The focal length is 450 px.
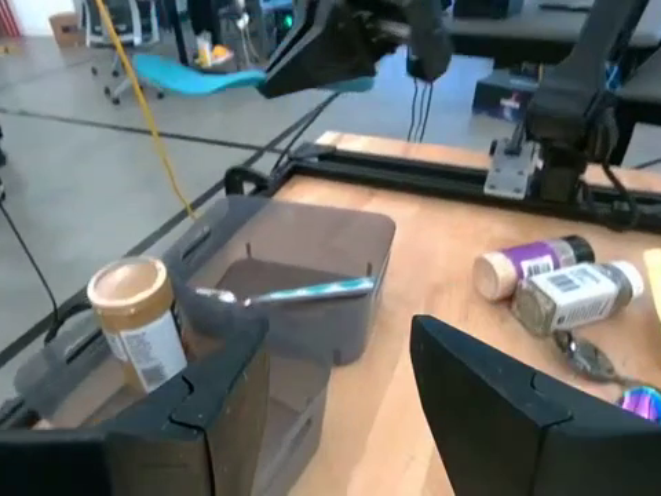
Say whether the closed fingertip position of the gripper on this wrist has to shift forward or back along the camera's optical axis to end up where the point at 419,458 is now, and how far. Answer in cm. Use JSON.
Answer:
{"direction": "forward", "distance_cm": 21.9}

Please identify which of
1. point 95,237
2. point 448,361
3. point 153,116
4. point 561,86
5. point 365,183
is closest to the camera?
point 448,361

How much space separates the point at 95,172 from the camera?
8.787 ft

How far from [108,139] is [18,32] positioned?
11.573ft

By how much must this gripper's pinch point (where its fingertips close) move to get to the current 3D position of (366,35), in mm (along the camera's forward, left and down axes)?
(183, -22, -159)

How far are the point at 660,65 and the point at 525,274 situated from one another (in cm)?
66.5

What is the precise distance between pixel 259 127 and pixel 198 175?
0.798 m

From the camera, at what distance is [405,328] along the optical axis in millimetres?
435

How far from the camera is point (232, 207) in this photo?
1.581 ft

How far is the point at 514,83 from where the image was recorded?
3.007m

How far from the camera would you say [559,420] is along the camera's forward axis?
6.0 centimetres

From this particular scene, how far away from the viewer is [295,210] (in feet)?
1.535

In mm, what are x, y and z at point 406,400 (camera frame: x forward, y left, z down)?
(369, -62, 125)

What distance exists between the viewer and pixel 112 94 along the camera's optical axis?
3809 millimetres

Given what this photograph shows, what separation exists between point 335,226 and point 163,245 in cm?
176.1

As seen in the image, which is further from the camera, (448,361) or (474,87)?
(474,87)

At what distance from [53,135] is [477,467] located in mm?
3924

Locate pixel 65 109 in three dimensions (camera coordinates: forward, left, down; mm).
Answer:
(3715, 2320, -1213)

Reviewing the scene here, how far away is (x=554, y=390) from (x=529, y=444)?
1.1cm

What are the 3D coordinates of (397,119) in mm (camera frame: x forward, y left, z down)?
(3161, -458, -898)

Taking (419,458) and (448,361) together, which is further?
(419,458)

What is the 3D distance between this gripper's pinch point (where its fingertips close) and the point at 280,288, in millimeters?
372

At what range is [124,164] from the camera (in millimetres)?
2759

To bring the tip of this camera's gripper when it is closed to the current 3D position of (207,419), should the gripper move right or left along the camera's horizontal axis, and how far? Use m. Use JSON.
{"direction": "left", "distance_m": 0.018}

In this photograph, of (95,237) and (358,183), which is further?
(95,237)

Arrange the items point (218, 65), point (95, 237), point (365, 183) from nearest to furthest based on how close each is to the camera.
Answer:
point (365, 183), point (95, 237), point (218, 65)

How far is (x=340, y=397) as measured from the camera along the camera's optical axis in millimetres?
372
